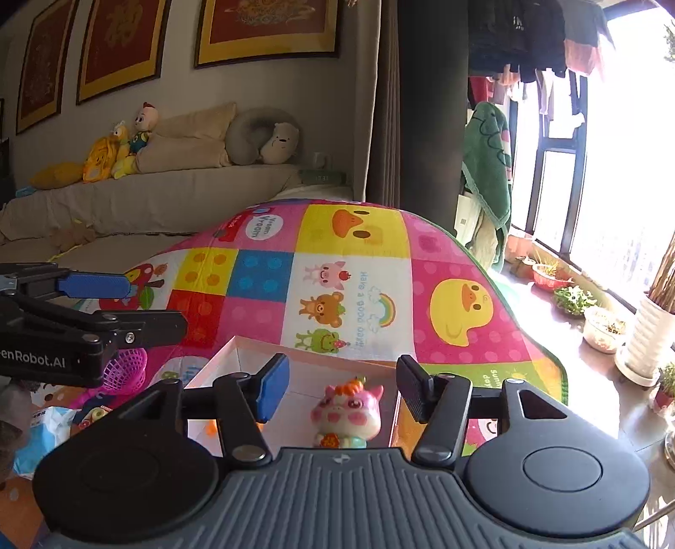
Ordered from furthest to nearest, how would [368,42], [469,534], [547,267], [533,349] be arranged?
[547,267], [368,42], [533,349], [469,534]

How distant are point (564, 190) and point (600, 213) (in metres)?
0.511

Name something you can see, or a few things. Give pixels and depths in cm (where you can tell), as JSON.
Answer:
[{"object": "white packet", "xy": [47, 427]}, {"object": "colourful play mat", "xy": [338, 262], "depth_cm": 53.1}, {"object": "shallow cardboard box", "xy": [224, 359], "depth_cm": 32.8}, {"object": "pink plastic basket", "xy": [127, 372], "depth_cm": 32.2}, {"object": "sofa", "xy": [148, 203], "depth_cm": 117.2}]

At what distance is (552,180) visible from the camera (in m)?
2.388

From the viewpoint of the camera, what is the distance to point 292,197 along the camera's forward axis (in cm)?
87.5

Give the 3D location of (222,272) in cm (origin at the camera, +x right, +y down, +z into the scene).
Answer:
(-20.1, -2.3, 50.7)

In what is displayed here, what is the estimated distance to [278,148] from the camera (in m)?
1.186

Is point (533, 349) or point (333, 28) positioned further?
point (333, 28)

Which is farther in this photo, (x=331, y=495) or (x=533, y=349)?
(x=533, y=349)

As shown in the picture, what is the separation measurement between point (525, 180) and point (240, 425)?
3.626m

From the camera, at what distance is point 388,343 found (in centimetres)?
46.9

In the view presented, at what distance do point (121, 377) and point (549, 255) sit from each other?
9.391 feet

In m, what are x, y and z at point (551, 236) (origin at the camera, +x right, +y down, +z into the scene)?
(2.005, -0.466, 2.487)

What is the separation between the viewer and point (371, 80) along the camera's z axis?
70.2 cm

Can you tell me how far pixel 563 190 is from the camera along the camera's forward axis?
2.228m

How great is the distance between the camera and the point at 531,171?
2697mm

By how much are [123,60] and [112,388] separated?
179.8 centimetres

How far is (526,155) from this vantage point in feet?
8.965
